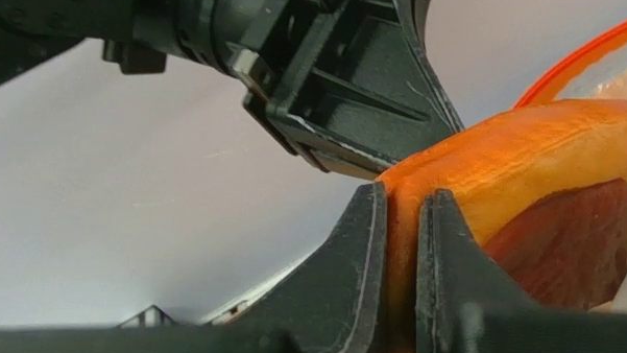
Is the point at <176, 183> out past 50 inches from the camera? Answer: No
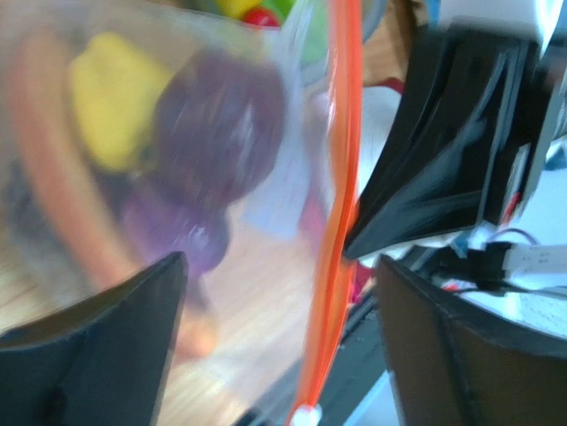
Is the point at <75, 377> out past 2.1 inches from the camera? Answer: Yes
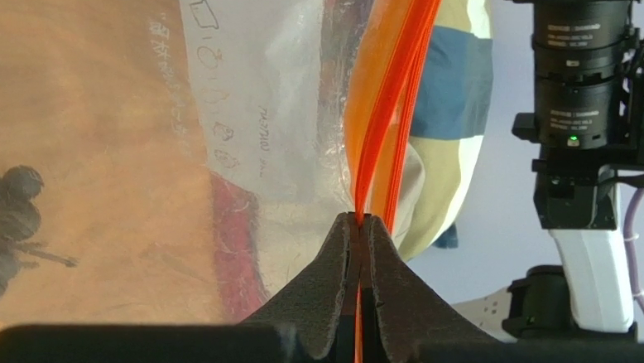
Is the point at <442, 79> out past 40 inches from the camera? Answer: No
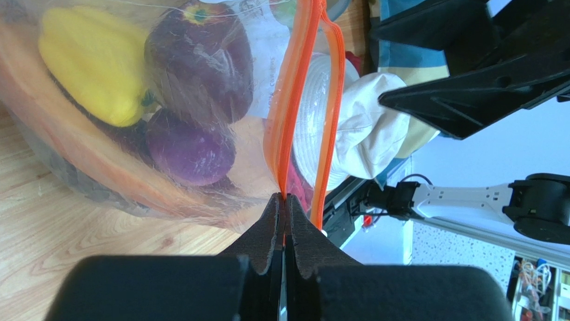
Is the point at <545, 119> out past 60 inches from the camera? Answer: No
